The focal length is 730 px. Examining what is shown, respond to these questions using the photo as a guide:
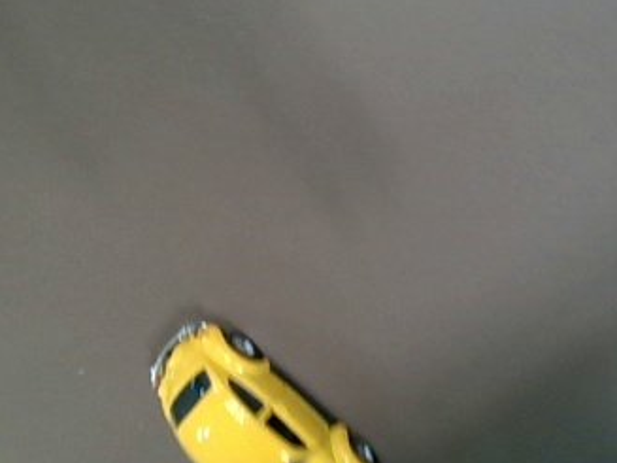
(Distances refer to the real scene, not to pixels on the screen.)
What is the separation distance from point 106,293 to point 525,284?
0.18 meters

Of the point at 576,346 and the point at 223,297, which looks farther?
the point at 223,297

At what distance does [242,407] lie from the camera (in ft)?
0.97

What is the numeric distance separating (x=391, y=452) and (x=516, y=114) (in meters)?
0.15

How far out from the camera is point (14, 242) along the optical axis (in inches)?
13.54

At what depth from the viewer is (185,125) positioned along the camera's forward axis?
1.029ft

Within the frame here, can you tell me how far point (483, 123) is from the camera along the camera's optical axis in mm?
282

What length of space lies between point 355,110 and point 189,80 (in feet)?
0.24

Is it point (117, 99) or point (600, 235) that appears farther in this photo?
point (117, 99)

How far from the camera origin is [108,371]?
0.34 m

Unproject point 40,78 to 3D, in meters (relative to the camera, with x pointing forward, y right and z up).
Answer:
(0.327, -0.116, 0.067)

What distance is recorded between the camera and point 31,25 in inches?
12.76

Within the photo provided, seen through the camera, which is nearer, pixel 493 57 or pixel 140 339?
pixel 493 57

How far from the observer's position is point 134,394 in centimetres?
34.2

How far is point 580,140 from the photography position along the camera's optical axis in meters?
0.27

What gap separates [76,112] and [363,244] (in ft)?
0.45

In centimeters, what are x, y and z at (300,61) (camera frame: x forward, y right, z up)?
(29.7, -0.3, 6.9)
